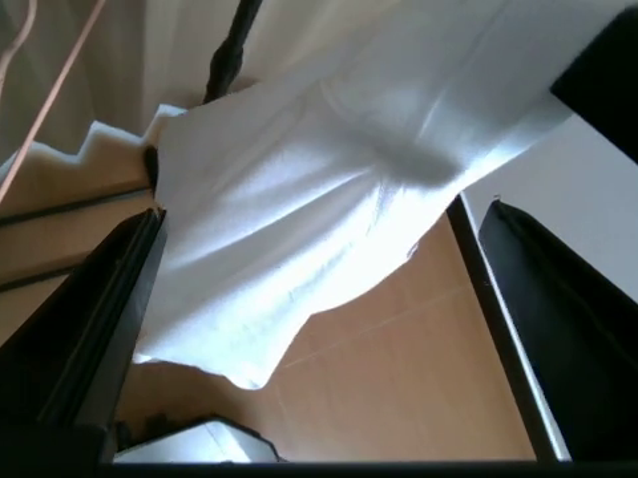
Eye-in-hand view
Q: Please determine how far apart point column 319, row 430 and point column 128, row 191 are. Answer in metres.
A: About 0.89 meters
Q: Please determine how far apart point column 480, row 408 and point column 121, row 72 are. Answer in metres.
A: About 1.52 meters
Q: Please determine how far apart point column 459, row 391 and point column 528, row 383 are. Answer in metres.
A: About 0.23 meters
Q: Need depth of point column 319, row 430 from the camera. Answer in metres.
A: About 1.28 meters
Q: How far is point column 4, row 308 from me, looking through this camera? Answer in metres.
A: About 1.02 meters
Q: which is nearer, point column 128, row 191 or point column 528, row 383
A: Point column 128, row 191
